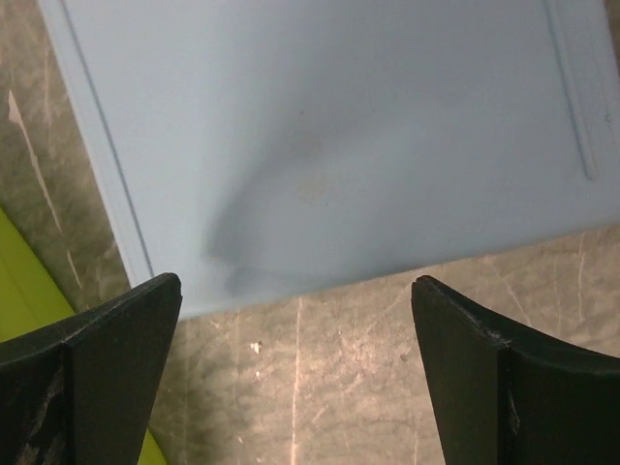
Report the depth value at the spot at pixel (179, 60). I need it in centimetres.
16
What distance is the spot at pixel (527, 138) from the camera at, in centimetres?
13
Work out how far the spot at pixel (526, 68) is from the camera's viewpoint. I need it in centimetres.
13
Estimate how far from the lens the spot at pixel (211, 157) is. I need it in centimetres.
16
